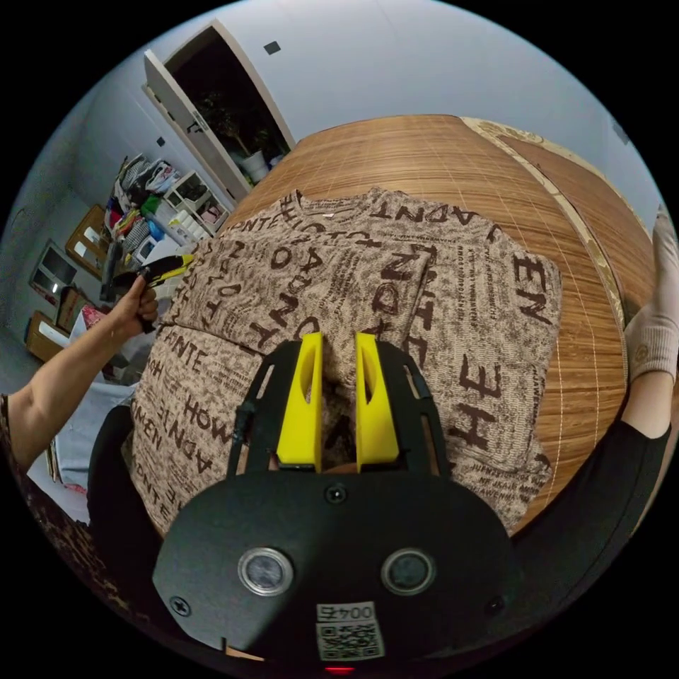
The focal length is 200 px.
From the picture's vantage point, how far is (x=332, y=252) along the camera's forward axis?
0.224 meters

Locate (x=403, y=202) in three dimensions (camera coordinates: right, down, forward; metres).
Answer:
(0.090, -0.206, 0.236)

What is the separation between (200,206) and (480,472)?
2.628m

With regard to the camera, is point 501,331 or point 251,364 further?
point 251,364

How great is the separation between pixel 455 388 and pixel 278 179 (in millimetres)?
691

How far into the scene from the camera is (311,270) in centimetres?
22.8

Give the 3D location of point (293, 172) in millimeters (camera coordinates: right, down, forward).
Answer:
(-147, -520, 454)

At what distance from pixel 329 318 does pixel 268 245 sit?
0.178m

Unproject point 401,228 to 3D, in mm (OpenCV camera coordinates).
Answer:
(78, -153, 227)

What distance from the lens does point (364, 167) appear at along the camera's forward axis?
343 millimetres

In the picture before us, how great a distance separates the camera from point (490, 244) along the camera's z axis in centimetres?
16.6

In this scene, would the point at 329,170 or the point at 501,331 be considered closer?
the point at 501,331

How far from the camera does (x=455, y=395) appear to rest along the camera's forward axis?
5.44 inches

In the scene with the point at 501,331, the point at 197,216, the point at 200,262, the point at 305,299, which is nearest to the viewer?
the point at 501,331

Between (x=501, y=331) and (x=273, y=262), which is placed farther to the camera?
(x=273, y=262)

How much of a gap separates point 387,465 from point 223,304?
0.291m

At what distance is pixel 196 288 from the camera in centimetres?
29.2

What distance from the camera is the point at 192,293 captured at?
0.293 meters

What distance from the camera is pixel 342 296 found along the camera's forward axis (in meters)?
0.203

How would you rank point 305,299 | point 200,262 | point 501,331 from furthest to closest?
point 200,262
point 305,299
point 501,331

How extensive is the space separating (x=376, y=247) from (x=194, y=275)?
335 mm

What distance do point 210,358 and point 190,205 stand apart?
7.523ft

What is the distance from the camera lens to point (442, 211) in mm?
206
